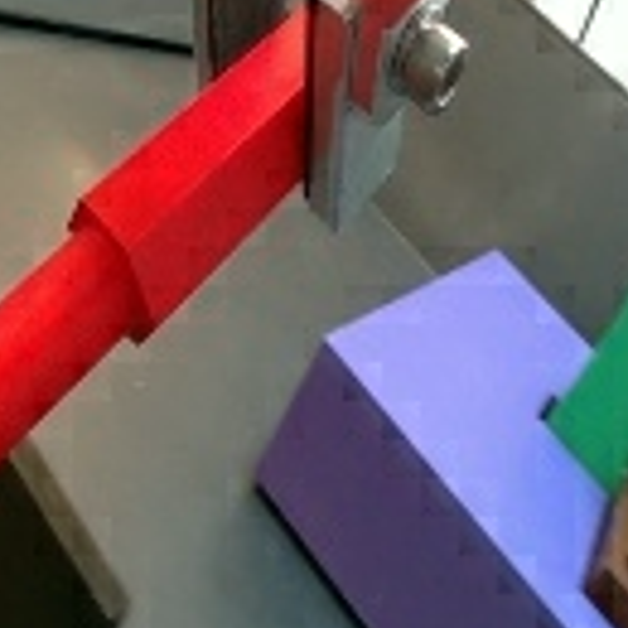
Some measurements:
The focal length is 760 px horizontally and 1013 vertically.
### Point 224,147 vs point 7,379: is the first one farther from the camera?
Yep

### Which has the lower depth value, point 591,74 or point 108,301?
point 108,301

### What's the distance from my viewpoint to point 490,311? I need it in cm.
37.0

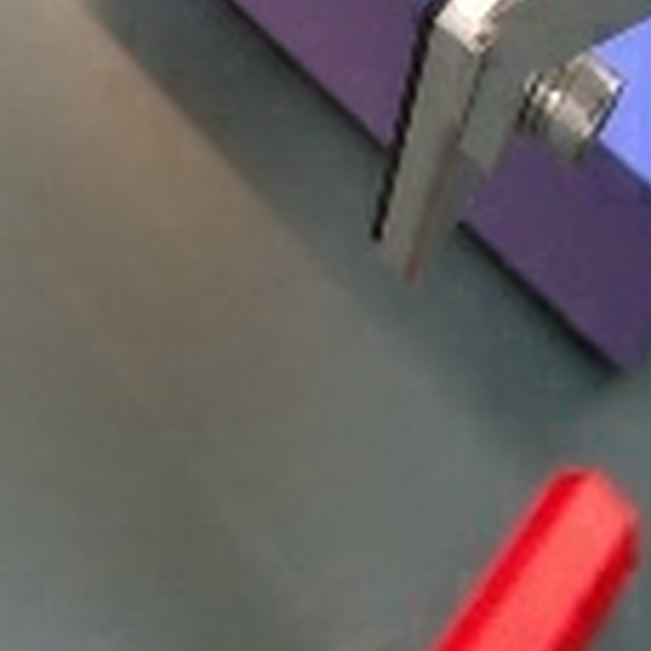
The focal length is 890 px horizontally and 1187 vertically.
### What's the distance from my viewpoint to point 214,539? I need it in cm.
22.7

